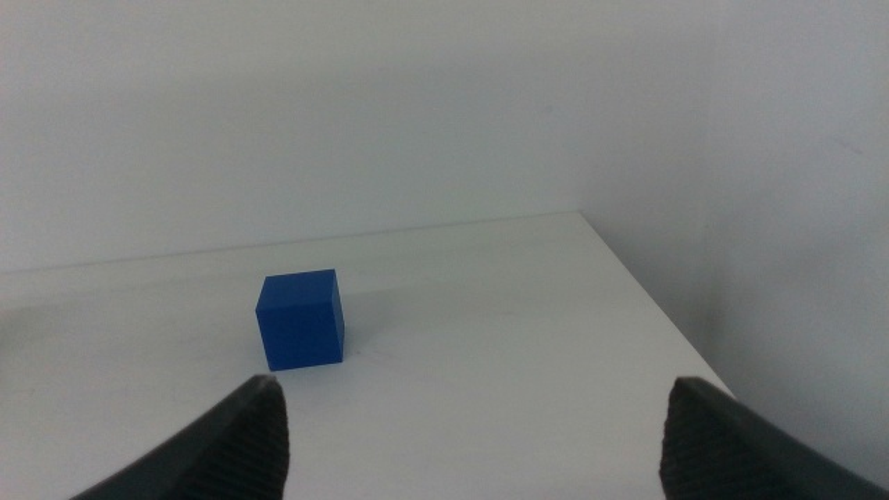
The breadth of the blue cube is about 2 inches.
